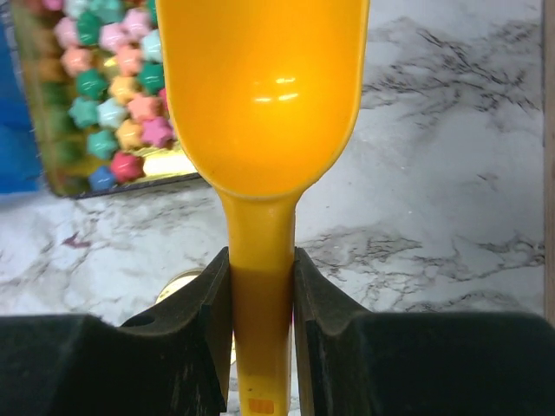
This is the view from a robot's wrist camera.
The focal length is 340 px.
**Question:** How far into the scene is the spot at pixel [365, 35], counting from the camera? Give it in cm. Digits only.
**Answer:** 9.4

**Question:** the depth at the spot at pixel [522, 54]? Give it in cm. Digits only.
**Answer:** 23.2

**Question:** In this picture, how far from the camera is the spot at pixel [164, 98]? Give it in cm. Digits only.
**Answer:** 25.6

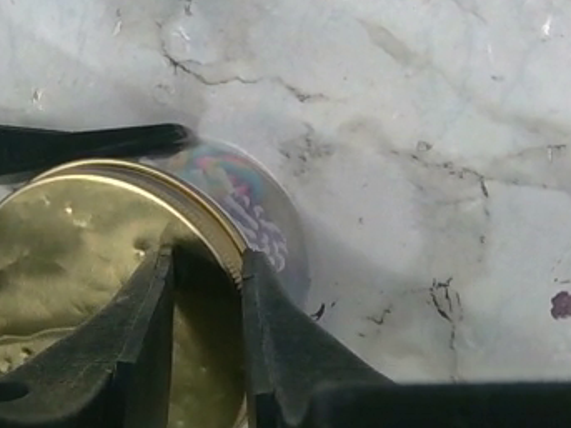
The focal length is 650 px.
**Question:** How far into the scene is the spot at pixel [153, 125], counting from the camera? Give it in cm. Digits only.
**Answer:** 20.3

**Question:** the depth at the spot at pixel [327, 39]? Give it in cm. Digits only.
**Answer:** 19.6

**Question:** In this picture, how far from the camera is the spot at pixel [4, 367]? Give it in cm. Digits only.
**Answer:** 17.0

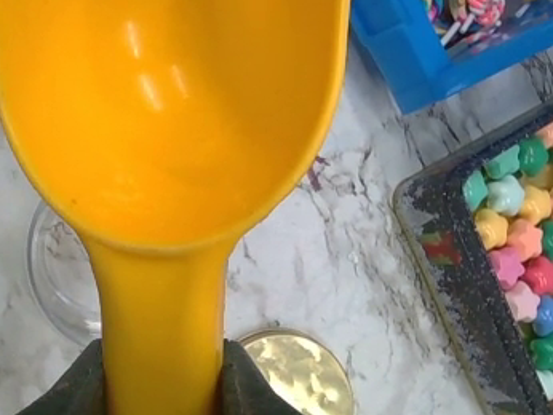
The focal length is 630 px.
**Question:** How far into the scene is the spot at pixel [440, 201], counting from the camera? Give it in cm. Digits only.
**Answer:** 32.8

**Question:** the depth at the spot at pixel [347, 85]? Give it in cm. Digits only.
**Answer:** 35.9

**Question:** In this picture, how far from the camera is the spot at pixel [326, 363]? Give it in cm. Digits only.
**Answer:** 32.8

